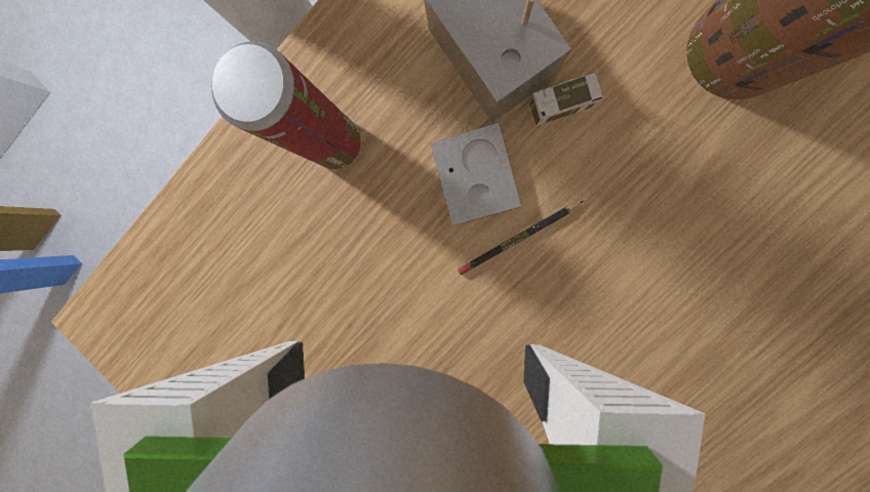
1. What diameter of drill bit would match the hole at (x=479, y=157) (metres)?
0.03
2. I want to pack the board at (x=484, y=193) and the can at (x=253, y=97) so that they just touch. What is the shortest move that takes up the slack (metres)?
0.07
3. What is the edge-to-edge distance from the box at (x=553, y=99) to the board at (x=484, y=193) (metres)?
0.03
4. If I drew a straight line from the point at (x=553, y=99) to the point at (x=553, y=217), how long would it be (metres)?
0.10
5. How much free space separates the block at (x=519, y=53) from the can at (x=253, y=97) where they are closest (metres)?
0.11
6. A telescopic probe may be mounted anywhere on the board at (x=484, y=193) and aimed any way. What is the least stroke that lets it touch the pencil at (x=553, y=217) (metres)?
0.02
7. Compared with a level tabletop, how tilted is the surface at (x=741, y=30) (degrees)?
87
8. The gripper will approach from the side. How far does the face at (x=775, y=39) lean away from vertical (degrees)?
3
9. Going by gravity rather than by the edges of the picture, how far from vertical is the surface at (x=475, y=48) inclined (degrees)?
90
